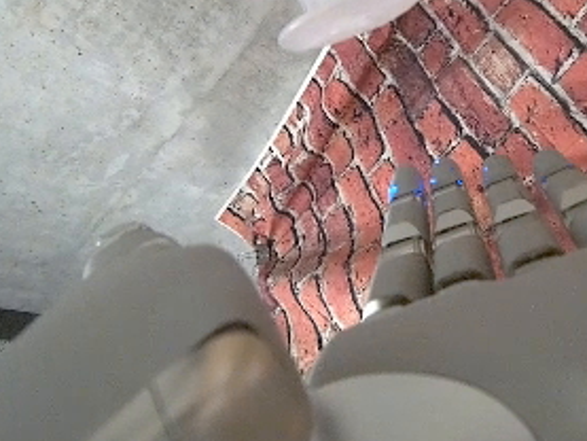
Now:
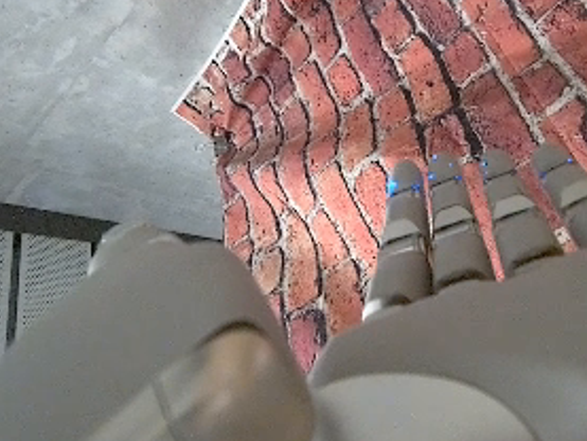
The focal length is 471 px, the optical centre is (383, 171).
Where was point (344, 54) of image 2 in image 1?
[387, 159]
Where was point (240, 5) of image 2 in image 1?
[284, 113]
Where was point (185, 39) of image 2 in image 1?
[231, 148]
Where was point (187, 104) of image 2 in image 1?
[231, 212]
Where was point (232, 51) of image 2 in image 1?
[275, 159]
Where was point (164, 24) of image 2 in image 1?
[211, 136]
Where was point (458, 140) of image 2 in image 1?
hidden
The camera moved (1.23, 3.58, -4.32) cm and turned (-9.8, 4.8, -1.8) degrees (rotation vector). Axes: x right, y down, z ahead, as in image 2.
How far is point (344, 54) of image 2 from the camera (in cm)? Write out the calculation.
In image 1: (387, 159)
Lens distortion: small, but non-square pixels can throw off triangulation
Depth by eye: about 89.7 cm
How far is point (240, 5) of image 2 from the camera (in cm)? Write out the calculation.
In image 1: (284, 113)
Lens distortion: small, but non-square pixels can throw off triangulation
Depth by eye: about 107.2 cm
